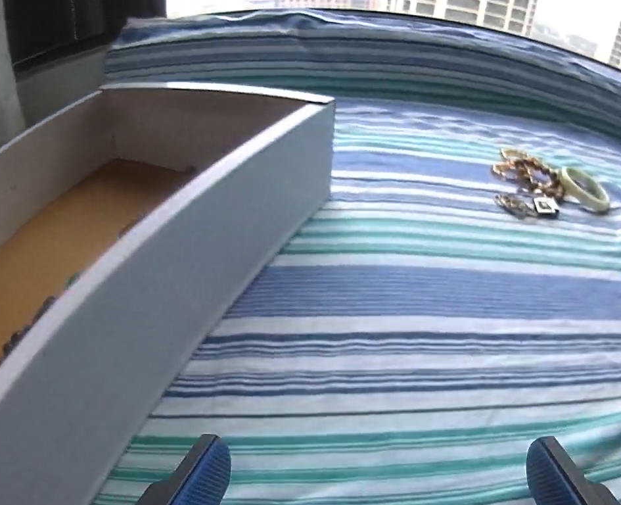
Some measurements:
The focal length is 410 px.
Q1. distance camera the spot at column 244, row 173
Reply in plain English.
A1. The distance from the camera to the spot at column 244, row 173 is 249 millimeters.

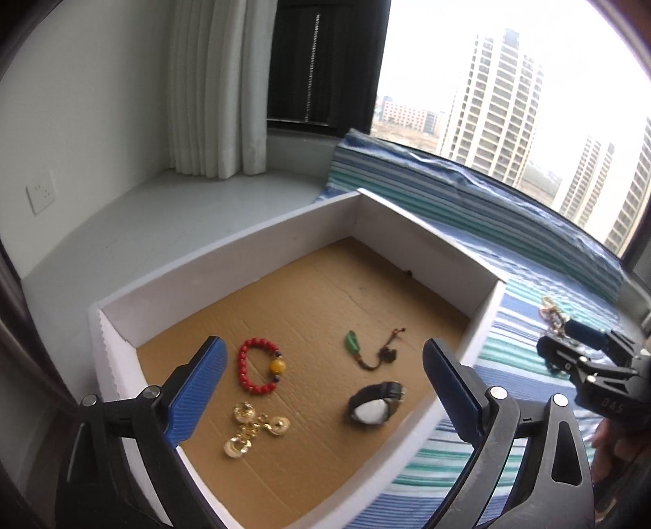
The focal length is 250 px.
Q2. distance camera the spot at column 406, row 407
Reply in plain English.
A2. The distance from the camera to the spot at column 406, row 407 is 260 millimeters.

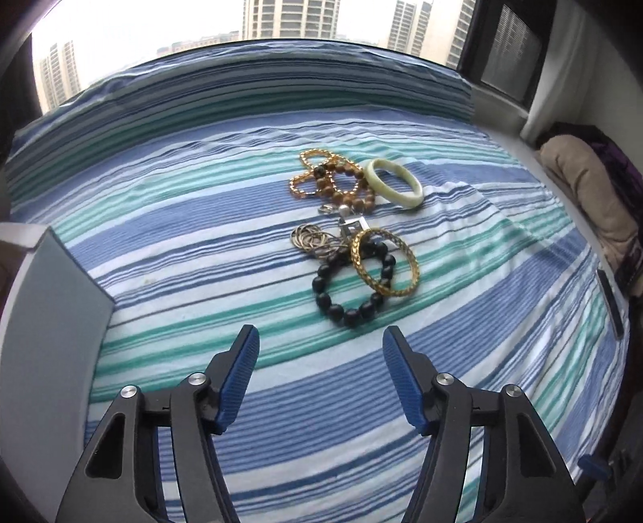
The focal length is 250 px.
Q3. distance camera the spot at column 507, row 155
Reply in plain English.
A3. The distance from the camera to the spot at column 507, row 155 is 459 millimeters.

